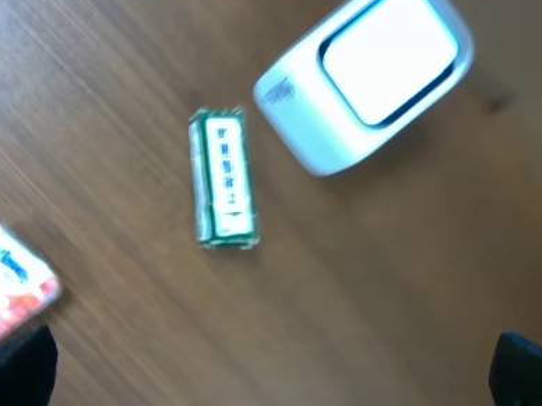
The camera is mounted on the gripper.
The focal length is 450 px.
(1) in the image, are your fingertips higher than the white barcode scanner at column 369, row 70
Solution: No.
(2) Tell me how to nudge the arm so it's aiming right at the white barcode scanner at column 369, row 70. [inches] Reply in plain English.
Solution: About 2.4 inches to the right and 0.6 inches up.
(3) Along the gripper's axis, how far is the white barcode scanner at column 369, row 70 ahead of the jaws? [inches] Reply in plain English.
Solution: Estimated 9.3 inches.
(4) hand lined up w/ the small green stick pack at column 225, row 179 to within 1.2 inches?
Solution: no
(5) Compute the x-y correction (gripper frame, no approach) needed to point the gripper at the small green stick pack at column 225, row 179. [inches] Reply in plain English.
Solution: The alignment correction needed for the small green stick pack at column 225, row 179 in the gripper frame is 1.3 inches to the left and 2.0 inches down.
